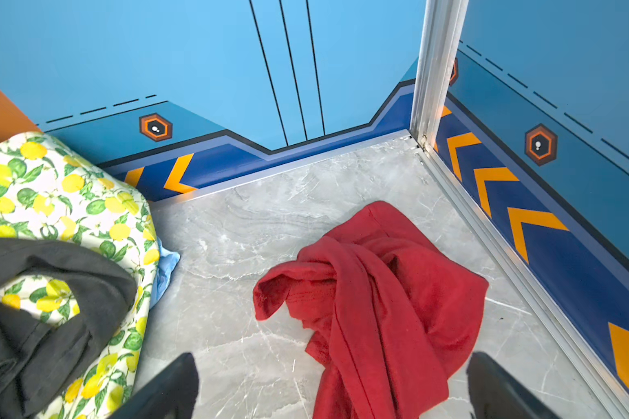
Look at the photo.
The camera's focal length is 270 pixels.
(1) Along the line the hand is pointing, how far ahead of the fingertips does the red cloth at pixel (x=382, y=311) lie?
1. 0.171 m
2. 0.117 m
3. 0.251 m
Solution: 2
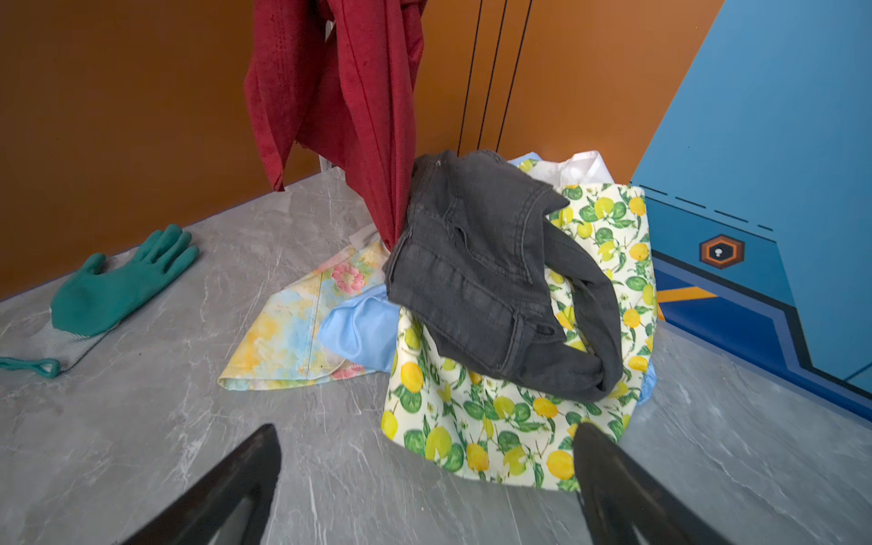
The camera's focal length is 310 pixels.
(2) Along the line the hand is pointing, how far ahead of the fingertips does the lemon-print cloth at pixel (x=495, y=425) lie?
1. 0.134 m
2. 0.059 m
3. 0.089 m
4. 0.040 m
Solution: 1
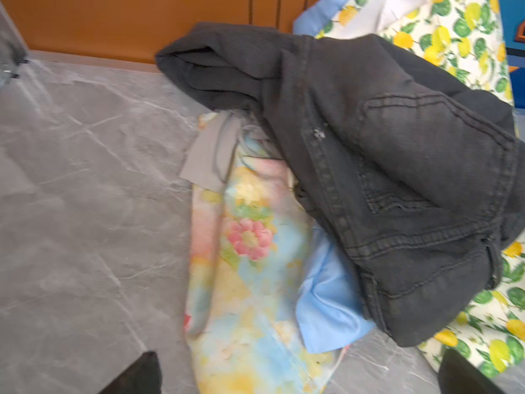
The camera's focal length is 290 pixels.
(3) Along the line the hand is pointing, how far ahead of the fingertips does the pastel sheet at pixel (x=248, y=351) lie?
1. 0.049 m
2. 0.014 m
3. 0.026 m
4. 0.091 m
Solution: 4
